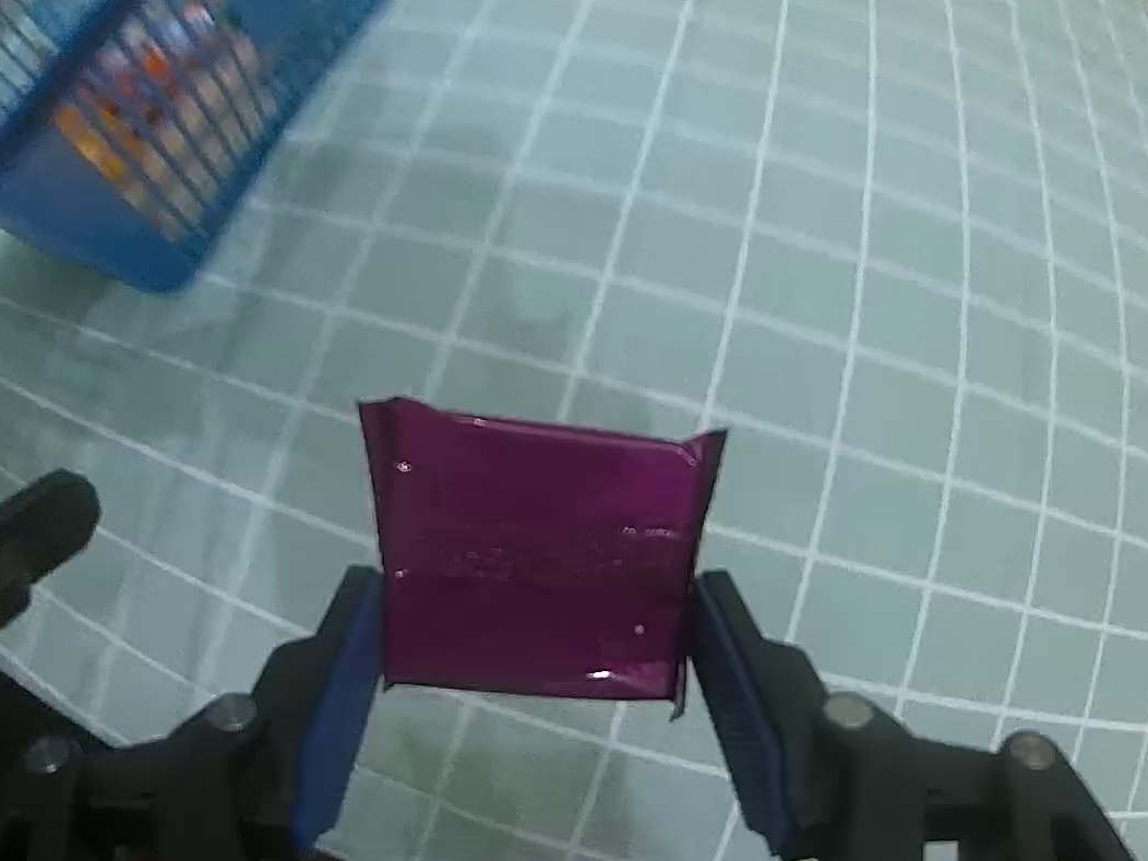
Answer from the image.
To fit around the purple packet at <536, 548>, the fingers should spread 5.5 cm.
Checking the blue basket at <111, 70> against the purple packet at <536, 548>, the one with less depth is the purple packet.
